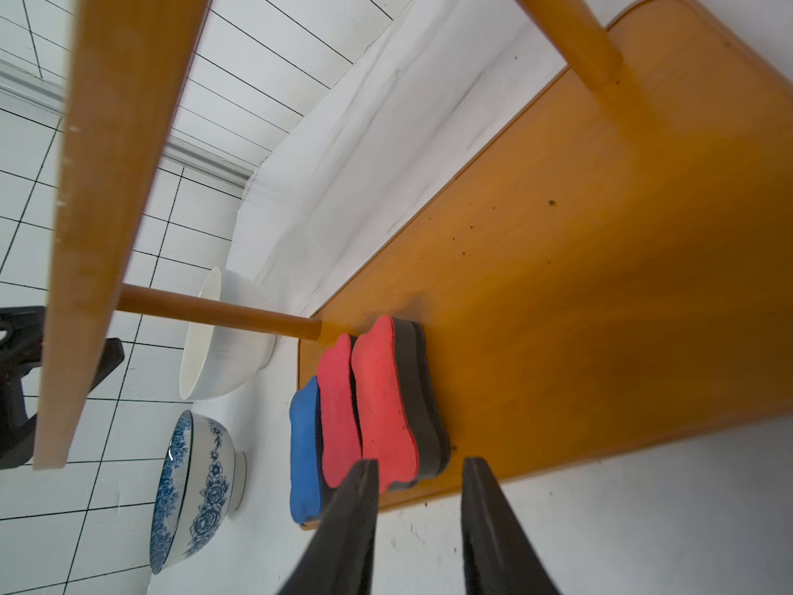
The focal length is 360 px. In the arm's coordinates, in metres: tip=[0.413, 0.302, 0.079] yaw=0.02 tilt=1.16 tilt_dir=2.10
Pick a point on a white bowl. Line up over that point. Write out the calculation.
White bowl: at (225, 355)
Going straight down, the gripper lands at: (532, 476)
Error right in the image ≈ -0.267 m
Error up in the image ≈ 0.082 m
Image right, in the arm's axes = (cos(yaw), sin(yaw)) = (cos(0.02), sin(0.02)) = (1.000, 0.020)
Image up, in the arm's axes = (-sin(yaw), cos(yaw)) = (-0.020, 1.000)
Move = error right × image right + error up × image up = -0.267 × (1.000, 0.020) + 0.082 × (-0.020, 1.000) = (-0.269, 0.077) m
Goal = tip + move = (0.413, 0.302) + (-0.269, 0.077) = (0.144, 0.379) m
Length of the move = √((-0.269)² + 0.077²) = 0.280 m
Lined up before moving (within 0.02 m)? 0.280 ≥ 0.02, so no
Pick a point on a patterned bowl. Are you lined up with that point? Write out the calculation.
Patterned bowl: at (204, 467)
Going straight down, the gripper lands at: (532, 476)
Error right in the image ≈ -0.290 m
Error up in the image ≈ 0.001 m
Image right, in the arm's axes = (cos(yaw), sin(yaw)) = (cos(0.02), sin(0.02)) = (1.000, 0.020)
Image up, in the arm's axes = (-sin(yaw), cos(yaw)) = (-0.020, 1.000)
Move = error right × image right + error up × image up = -0.290 × (1.000, 0.020) + 0.001 × (-0.020, 1.000) = (-0.290, -0.005) m
Goal = tip + move = (0.413, 0.302) + (-0.290, -0.005) = (0.123, 0.297) m
Length of the move = √((-0.290)² + (-0.005)²) = 0.290 m
Lined up (within 0.02 m)? 0.290 ≥ 0.02, so no
